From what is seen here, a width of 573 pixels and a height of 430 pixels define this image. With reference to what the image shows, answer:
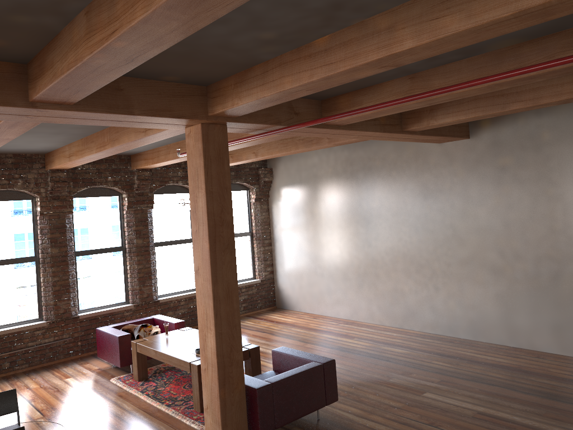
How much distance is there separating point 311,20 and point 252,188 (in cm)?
806

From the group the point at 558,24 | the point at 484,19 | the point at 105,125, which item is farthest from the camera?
the point at 105,125

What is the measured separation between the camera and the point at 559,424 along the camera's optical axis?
475cm

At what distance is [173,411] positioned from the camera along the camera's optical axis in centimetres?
567

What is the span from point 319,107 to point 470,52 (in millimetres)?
1823

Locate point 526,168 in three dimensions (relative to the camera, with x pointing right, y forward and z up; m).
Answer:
(3.35, 6.94, 0.33)

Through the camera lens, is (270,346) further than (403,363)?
Yes

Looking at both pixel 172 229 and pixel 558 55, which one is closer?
pixel 558 55

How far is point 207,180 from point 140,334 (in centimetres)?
391

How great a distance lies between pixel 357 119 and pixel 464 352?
3993 mm

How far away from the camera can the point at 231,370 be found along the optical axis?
180 inches

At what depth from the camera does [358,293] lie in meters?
9.30

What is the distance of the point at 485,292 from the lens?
7.44 m

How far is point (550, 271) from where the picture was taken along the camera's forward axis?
265 inches

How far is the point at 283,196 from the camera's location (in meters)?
10.8

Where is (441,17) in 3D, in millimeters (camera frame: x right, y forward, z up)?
(838, 2684, 947)

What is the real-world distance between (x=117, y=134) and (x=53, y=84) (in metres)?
2.92

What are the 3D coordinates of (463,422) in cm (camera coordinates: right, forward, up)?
(175, 493, -229)

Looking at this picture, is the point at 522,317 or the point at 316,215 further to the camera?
the point at 316,215

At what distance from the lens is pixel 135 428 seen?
534 cm

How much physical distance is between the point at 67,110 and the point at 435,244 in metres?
6.15

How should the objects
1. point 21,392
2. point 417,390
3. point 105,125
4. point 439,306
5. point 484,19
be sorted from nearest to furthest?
point 484,19, point 105,125, point 417,390, point 21,392, point 439,306

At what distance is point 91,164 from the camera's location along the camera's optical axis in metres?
8.57
